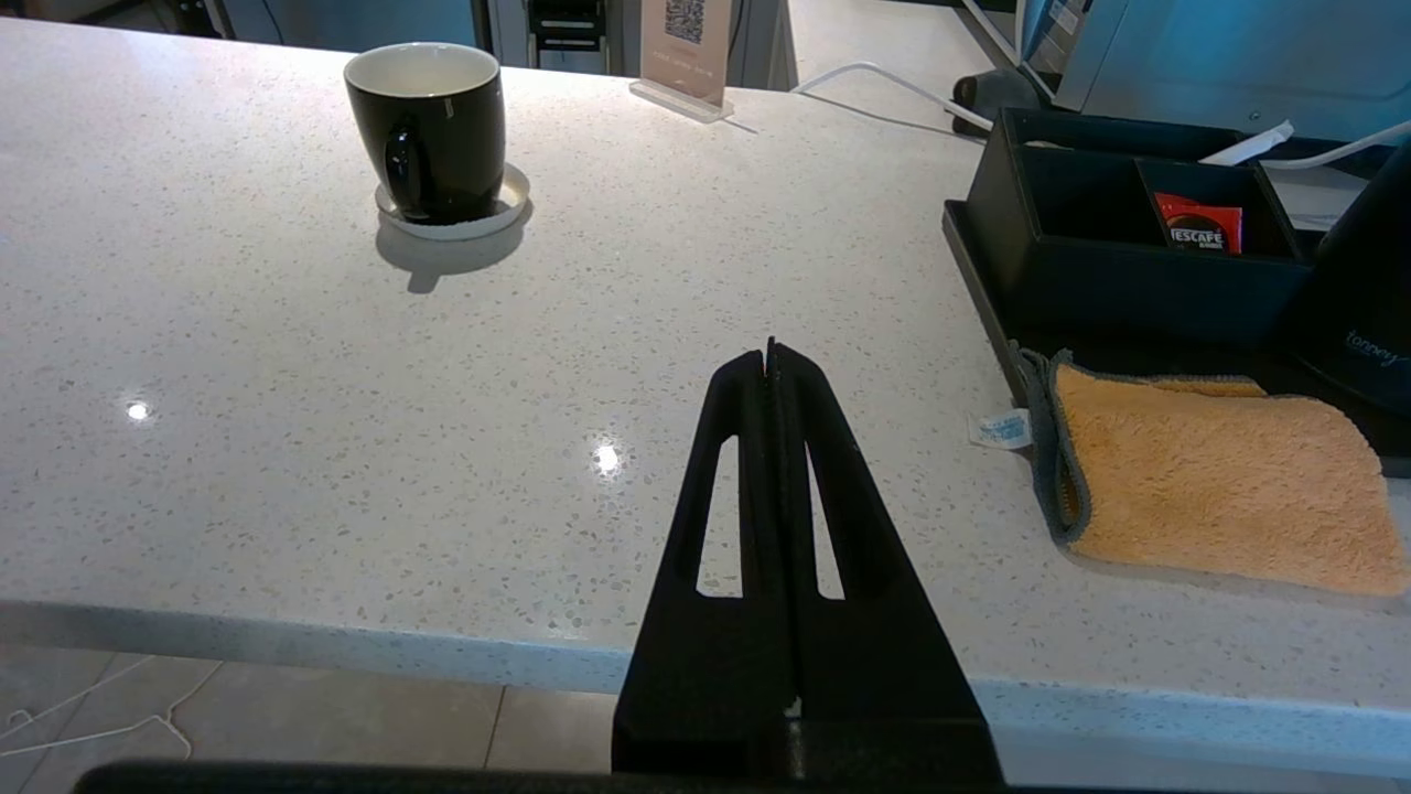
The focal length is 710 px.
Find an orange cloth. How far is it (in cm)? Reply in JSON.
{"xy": [1213, 486], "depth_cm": 31.0}
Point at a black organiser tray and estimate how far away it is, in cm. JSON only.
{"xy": [1113, 222], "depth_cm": 42.9}
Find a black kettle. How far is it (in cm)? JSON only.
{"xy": [1367, 288], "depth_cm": 37.1}
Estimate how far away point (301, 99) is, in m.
0.572
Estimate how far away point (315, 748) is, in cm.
93.5
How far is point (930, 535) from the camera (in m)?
0.305
